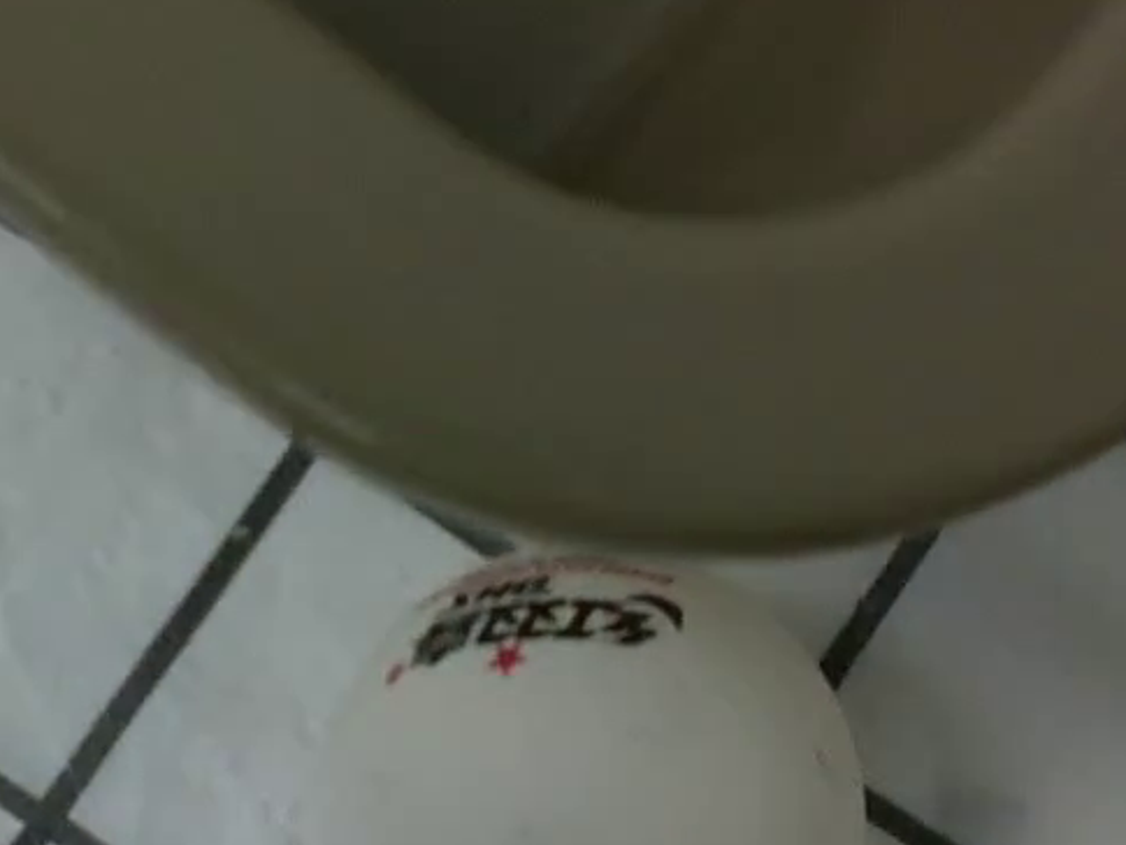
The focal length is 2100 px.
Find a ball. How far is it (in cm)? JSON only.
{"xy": [593, 783], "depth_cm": 13.9}
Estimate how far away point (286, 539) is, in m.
0.176
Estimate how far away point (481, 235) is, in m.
0.091
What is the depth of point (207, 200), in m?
0.090
